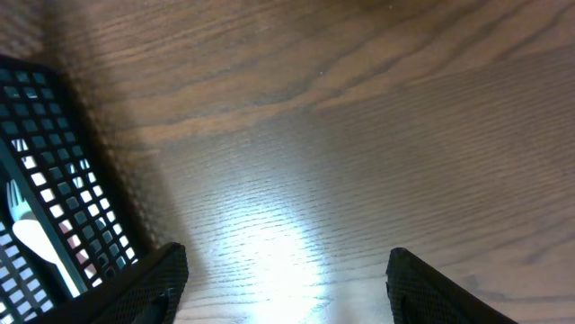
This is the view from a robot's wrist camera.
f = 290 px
| the black basket located at (x=57, y=170) distance (gripper tips) | 20.8 cm |
